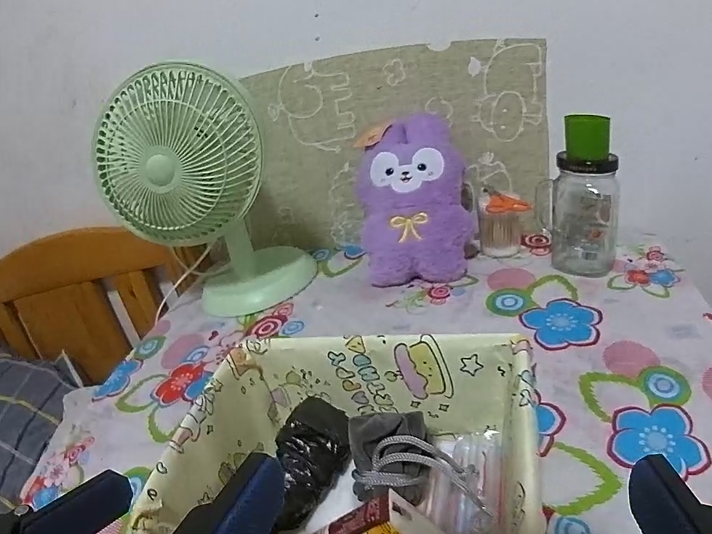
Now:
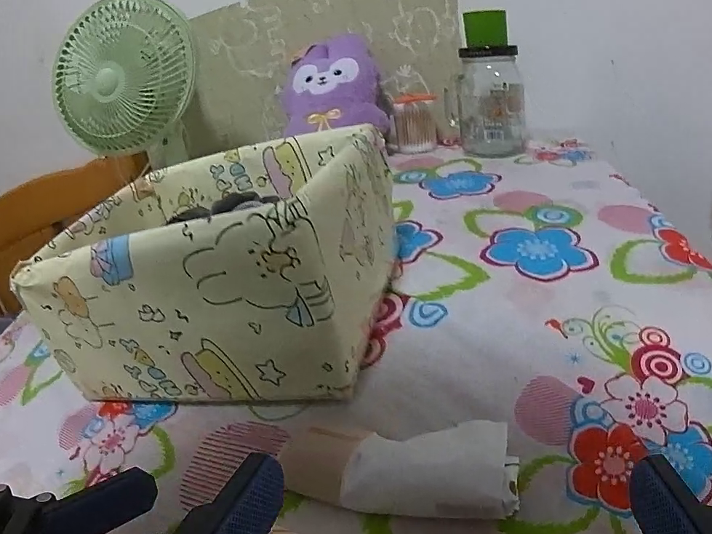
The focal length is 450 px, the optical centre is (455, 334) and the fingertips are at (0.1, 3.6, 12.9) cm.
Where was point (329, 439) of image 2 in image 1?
out of view
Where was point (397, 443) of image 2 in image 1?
out of view
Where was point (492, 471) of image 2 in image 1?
out of view
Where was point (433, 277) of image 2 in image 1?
[569, 481]
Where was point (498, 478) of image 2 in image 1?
out of view
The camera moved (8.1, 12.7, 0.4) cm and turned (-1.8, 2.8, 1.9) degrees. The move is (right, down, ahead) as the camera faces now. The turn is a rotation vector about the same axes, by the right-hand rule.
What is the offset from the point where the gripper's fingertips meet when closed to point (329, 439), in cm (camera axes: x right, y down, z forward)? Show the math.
Match in image 1: out of view, so can't triangulate
Depth by eye ≈ 16.8 cm
Right of the camera ≈ -4.9 cm
Down from the camera ≈ 4.1 cm
Offset = (right, down, depth) - fingertips = (-4.9, 4.1, 16.8) - (0.1, 3.6, 12.9) = (-5.0, 0.5, 3.9) cm
Between the fingers? no
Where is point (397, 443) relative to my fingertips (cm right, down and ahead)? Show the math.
Match in image 1: out of view, so can't triangulate
Depth by eye ≈ 16.6 cm
Right of the camera = (x - centre x) × depth / focal length = (397 - 455) × 16.6 / 450 = -2.1 cm
Down from the camera = (y - centre y) × depth / focal length = (443 - 334) × 16.6 / 450 = 4.0 cm
Offset = (right, down, depth) - fingertips = (-2.1, 4.0, 16.6) - (0.1, 3.6, 12.9) = (-2.2, 0.4, 3.7) cm
Between the fingers? no
